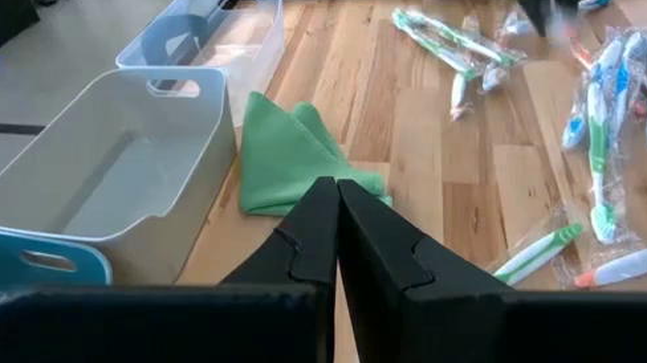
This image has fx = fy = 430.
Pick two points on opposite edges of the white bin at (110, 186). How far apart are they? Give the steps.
True size ~ 15.4 cm
Edges: (47, 128), (215, 196)
Size in the image = sqrt((215 - 47)**2 + (196 - 128)**2) = 181 px
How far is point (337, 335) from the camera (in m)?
0.273
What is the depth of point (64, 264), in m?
0.272
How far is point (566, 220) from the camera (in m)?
0.314
